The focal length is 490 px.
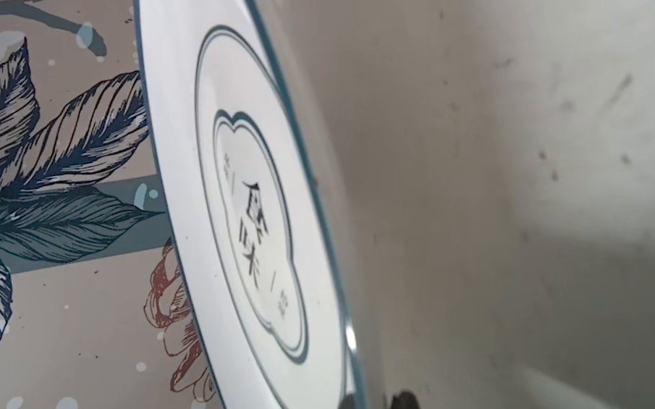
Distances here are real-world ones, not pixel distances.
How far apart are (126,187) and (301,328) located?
0.546 metres

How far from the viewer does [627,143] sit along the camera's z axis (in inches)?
2.28

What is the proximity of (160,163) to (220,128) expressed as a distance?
0.264 feet

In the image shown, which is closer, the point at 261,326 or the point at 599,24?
the point at 599,24

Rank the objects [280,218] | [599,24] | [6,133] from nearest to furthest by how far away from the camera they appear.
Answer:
[599,24]
[280,218]
[6,133]

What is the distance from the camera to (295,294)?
0.440ft

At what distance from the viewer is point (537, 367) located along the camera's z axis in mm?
87

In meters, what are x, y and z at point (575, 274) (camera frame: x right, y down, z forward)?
(0.038, 0.010, 0.073)

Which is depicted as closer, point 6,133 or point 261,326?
point 261,326

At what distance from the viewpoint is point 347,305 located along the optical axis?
0.227ft

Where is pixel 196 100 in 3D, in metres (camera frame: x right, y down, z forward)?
(-0.043, -0.033, 0.166)

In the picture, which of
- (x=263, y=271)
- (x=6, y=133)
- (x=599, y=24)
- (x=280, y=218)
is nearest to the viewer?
(x=599, y=24)

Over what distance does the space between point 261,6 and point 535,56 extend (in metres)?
0.042

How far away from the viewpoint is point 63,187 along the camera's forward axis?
23.98 inches

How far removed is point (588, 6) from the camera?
0.058m

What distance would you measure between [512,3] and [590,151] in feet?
0.082

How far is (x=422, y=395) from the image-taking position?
0.138 meters

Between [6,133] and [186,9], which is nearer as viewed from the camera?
[186,9]

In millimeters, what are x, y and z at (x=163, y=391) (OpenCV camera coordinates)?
(-193, 207, 647)

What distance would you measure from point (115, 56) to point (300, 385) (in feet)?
1.890

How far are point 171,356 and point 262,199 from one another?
56.2cm

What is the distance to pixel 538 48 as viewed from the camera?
6.8cm

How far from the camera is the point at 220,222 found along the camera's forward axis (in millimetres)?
189
